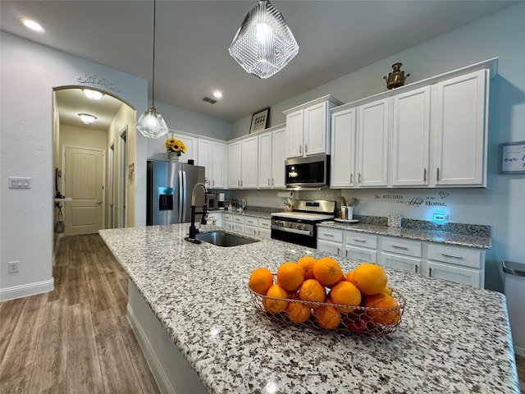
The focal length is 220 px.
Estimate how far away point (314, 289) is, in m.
0.564
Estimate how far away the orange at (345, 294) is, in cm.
53.4
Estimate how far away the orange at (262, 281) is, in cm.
63.3
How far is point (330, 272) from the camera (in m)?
0.580
